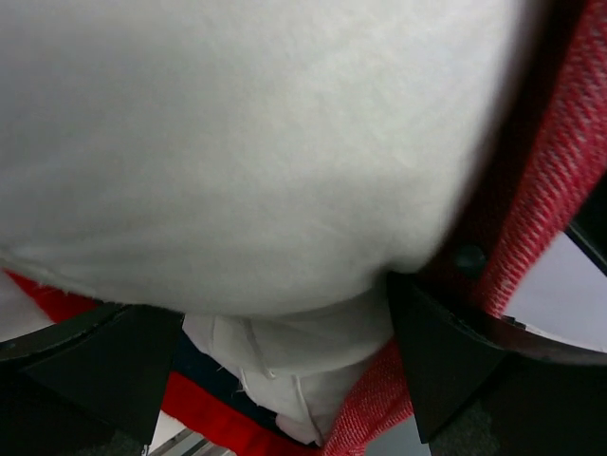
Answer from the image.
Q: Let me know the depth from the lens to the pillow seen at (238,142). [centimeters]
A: Estimated at 8.8 cm.
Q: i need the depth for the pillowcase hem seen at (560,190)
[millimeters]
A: Approximately 88 mm.
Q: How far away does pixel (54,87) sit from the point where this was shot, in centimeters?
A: Roughly 7.8 cm.
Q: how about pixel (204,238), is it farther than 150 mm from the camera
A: no
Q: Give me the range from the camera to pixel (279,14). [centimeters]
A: 7.7 cm or so.
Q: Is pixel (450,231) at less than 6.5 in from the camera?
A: yes
